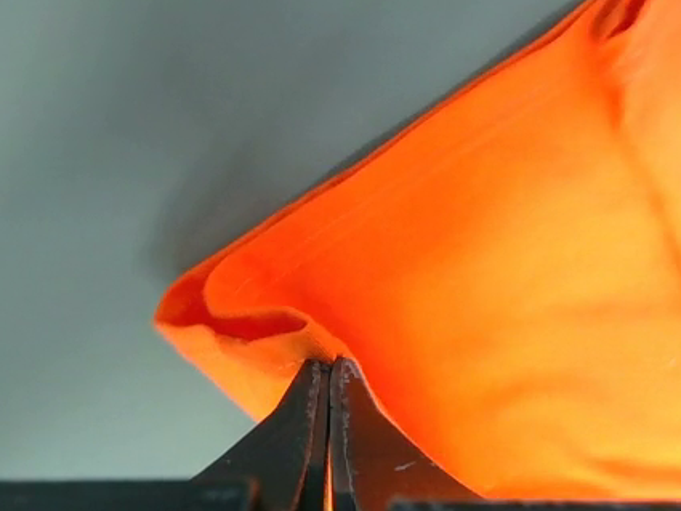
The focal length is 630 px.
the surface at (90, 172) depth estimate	175 millimeters
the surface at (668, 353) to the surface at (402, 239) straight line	129 millimeters
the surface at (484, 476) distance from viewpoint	263 millimeters
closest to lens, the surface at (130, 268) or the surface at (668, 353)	The surface at (130, 268)
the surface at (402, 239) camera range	205 millimeters
